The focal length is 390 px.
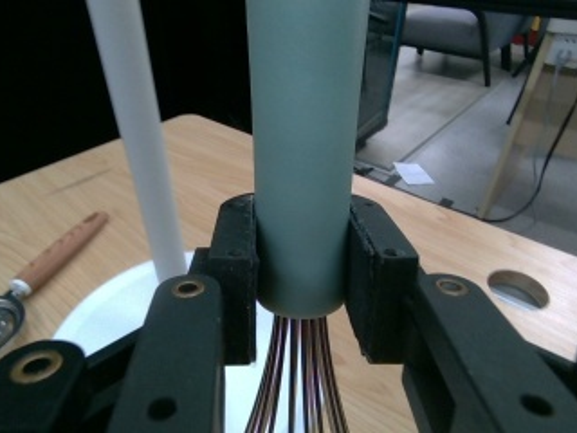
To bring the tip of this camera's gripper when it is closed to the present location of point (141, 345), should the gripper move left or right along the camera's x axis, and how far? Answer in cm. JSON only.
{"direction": "left", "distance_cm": 2.7}

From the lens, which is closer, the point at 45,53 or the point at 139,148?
the point at 139,148

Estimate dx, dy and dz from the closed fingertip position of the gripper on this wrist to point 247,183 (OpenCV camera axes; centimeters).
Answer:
(-5.6, -4.8, 38.0)

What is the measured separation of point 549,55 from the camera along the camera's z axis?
1179 mm

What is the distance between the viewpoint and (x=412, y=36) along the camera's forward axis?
287.0cm

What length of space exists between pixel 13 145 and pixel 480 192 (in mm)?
1729

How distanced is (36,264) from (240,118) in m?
1.397

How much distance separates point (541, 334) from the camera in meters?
0.317

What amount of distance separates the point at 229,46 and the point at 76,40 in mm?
552

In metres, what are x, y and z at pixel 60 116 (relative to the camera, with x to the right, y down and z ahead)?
(-0.658, -0.289, 1.101)

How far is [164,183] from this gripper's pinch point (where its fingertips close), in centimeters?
11.3

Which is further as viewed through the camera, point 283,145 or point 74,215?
point 74,215

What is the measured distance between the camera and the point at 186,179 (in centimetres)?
49.6

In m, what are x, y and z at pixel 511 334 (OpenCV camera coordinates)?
(0.035, 0.018, 0.062)

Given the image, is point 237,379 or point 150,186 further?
point 237,379

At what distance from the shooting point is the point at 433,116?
2.416 meters

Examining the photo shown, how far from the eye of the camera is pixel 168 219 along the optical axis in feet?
0.691

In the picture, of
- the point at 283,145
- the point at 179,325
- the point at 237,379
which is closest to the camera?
the point at 179,325

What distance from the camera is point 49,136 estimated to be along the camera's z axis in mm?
1101

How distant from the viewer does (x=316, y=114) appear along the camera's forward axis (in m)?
0.079

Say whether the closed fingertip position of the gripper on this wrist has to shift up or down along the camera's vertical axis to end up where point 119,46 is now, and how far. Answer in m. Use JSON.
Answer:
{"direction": "up", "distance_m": 0.078}

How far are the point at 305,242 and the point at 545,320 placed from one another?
327 mm

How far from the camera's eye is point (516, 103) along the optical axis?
8.394 feet

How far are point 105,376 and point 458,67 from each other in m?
3.662

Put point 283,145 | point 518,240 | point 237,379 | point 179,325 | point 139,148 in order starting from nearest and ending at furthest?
point 179,325 → point 283,145 → point 139,148 → point 237,379 → point 518,240

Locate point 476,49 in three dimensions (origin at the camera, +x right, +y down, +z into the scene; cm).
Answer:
(129.4, -114.9, 272.7)

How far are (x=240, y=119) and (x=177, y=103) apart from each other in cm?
32.7
